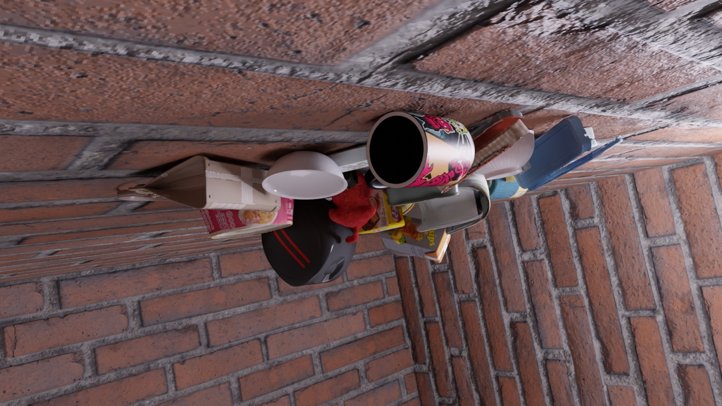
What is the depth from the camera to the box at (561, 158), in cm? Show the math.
Edges: (529, 190), (620, 136)
Physical size parallel to the image plane ~ 17.2 cm
Size in pixels = sqrt((620 - 529)**2 + (190 - 136)**2) = 106 px
Focal length ~ 520 px
Distance = focal length * physical size / size in pixels = 520 * 17.2 / 106 = 84.4 cm
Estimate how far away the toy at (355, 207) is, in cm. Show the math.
Edges: (359, 171), (347, 243)
Physical size parallel to the image plane ~ 13.1 cm
Size in pixels = sqrt((359 - 347)**2 + (243 - 171)**2) = 73 px
Distance = focal length * physical size / size in pixels = 520 * 13.1 / 73 = 93.3 cm
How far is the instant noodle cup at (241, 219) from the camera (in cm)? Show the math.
Edges: (205, 225), (293, 212)
Physical size parallel to the image plane ~ 15.0 cm
Size in pixels = sqrt((293 - 205)**2 + (225 - 212)**2) = 89 px
Distance = focal length * physical size / size in pixels = 520 * 15.0 / 89 = 87.6 cm
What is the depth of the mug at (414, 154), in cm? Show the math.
Edges: (366, 149), (474, 149)
Physical size parallel to the image plane ~ 12.5 cm
Size in pixels = 474 - 366 = 108 px
Distance = focal length * physical size / size in pixels = 520 * 12.5 / 108 = 60.2 cm
